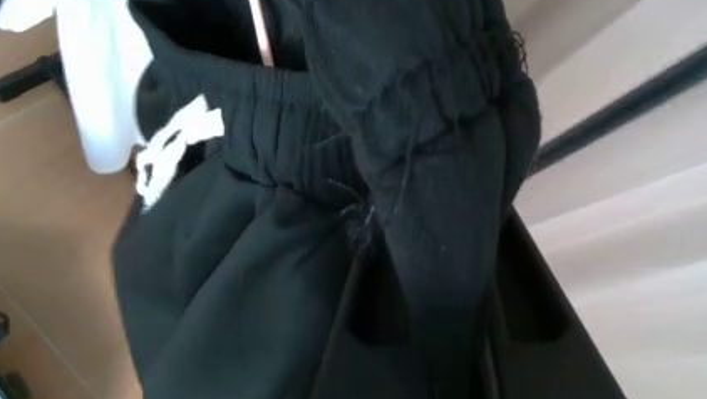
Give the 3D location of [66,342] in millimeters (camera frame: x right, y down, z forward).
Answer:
(-543, 272, 1065)

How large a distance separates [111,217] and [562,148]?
100.4cm

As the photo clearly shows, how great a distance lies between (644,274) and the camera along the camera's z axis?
900 mm

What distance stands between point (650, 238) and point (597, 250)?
11.8 cm

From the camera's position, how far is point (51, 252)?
110.4cm

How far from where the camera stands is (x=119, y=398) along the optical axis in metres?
1.07

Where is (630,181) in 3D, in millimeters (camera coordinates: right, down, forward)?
(425, -27, 794)

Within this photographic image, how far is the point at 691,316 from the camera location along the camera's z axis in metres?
0.89

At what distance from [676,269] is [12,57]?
135.1 centimetres

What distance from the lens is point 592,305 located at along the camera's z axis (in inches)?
41.60

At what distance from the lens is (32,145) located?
1.15 metres

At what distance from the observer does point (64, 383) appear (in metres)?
1.04

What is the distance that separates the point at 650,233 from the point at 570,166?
166 millimetres

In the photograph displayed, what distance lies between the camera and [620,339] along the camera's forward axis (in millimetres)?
1061

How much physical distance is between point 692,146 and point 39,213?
1.16m

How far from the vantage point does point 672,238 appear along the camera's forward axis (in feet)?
2.64

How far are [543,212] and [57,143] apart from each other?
1.00 m

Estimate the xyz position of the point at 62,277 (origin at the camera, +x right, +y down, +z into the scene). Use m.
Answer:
(-0.565, 0.152, 1.098)
